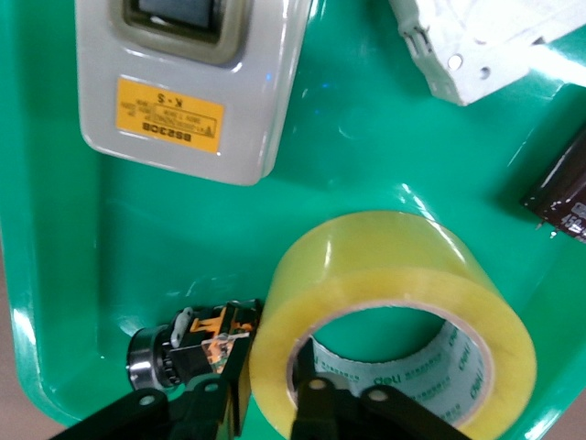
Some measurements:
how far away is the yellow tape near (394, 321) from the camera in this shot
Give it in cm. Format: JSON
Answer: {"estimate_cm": 18.4}
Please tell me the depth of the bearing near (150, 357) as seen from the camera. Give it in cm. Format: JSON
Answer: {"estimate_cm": 17.0}
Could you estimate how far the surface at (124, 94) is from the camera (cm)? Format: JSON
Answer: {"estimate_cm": 9.6}
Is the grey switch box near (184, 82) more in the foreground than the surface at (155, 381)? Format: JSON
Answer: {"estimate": true}
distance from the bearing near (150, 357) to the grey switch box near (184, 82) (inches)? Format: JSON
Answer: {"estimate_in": 5.3}
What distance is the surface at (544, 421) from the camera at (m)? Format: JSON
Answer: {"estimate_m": 0.168}
